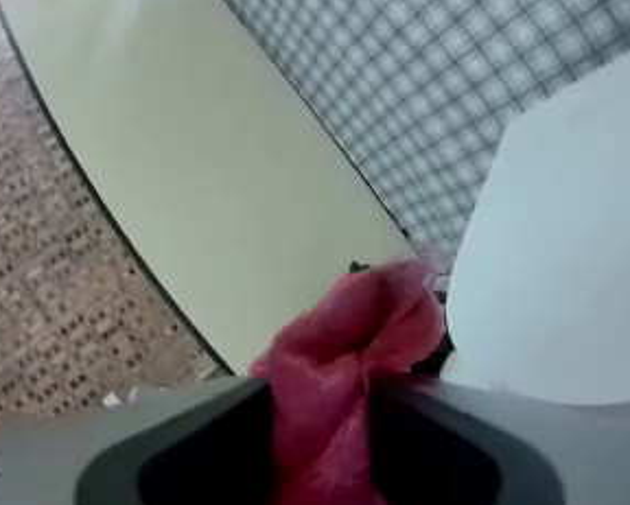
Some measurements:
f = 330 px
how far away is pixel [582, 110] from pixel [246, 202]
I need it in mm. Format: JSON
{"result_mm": 886}

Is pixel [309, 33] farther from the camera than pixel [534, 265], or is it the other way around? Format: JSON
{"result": "pixel [309, 33]"}

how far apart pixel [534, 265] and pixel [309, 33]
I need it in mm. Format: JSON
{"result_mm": 1077}

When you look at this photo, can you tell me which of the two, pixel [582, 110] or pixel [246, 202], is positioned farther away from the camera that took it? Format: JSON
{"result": "pixel [246, 202]"}

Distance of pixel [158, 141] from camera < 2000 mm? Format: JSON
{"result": true}

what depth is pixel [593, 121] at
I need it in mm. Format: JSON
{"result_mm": 371}

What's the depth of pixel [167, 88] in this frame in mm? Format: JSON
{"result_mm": 957}

